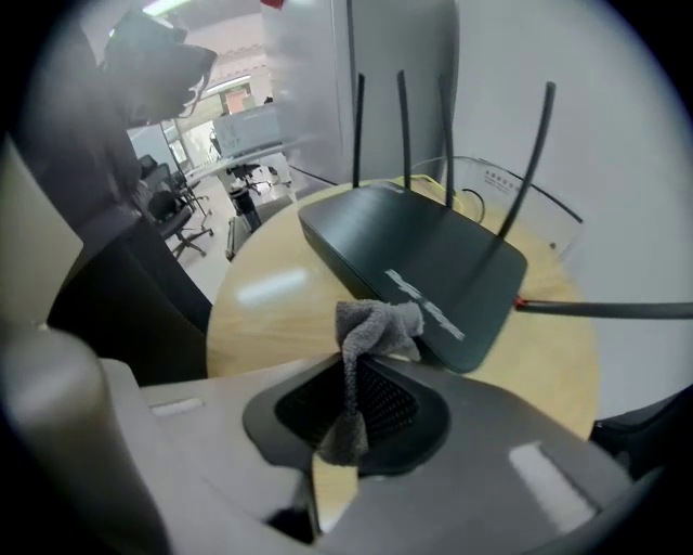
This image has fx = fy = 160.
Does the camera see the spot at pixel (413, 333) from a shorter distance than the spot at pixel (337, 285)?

Yep

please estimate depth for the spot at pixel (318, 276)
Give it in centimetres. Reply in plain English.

That's 18.6 cm.

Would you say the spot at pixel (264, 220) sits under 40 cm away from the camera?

Nope

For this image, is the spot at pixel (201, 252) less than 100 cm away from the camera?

Nope

